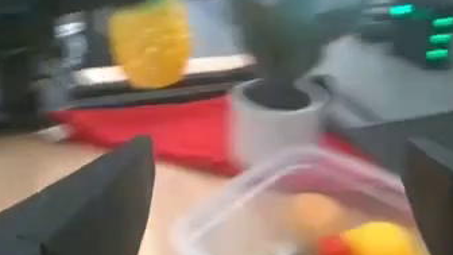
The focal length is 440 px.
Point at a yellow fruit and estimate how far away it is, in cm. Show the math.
Position in the image: (148, 29)
Edge pixels: (144, 4), (160, 86)
Size in the image = sqrt((160 - 144)^2 + (86 - 4)^2) = 84 px
True size ≈ 4.6 cm
Depth = focal length * true size / size in the image = 440 * 4.6 / 84 = 24.1 cm
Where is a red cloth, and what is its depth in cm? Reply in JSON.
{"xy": [185, 127], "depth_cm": 54.5}
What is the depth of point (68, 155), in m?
0.494
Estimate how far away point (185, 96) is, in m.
0.622
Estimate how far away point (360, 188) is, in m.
0.369
